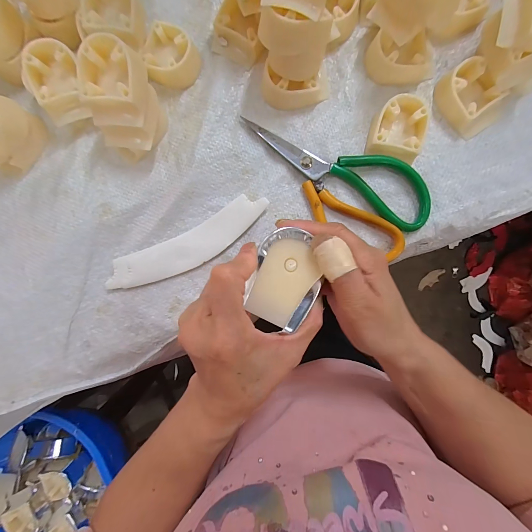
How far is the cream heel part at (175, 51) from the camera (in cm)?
26.4
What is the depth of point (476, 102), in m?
0.240
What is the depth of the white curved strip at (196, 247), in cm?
26.4
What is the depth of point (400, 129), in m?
0.243
